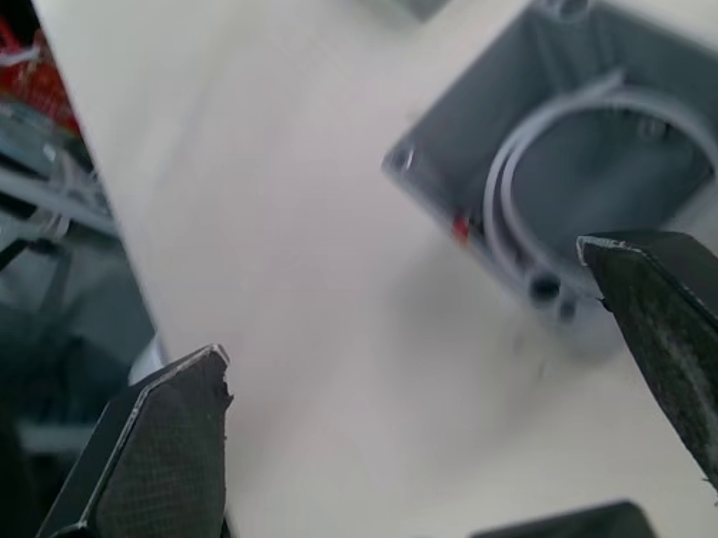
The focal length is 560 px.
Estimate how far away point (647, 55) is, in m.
0.144
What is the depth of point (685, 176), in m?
0.152
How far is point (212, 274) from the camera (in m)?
0.225
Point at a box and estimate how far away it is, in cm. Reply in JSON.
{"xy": [611, 158], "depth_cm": 16.1}
